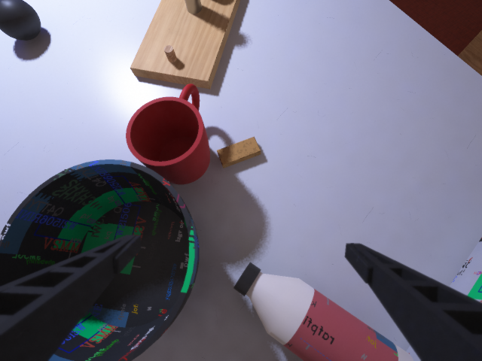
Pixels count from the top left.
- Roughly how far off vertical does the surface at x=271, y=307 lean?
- around 58 degrees
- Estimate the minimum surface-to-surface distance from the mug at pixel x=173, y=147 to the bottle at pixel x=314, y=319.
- around 0.116 m
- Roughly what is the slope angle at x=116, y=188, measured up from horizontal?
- around 78 degrees
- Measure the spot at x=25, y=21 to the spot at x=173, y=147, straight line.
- around 0.298 m
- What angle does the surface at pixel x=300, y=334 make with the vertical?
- around 69 degrees
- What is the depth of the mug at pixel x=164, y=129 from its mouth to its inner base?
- around 0.072 m
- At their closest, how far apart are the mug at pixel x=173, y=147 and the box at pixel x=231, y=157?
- around 0.008 m
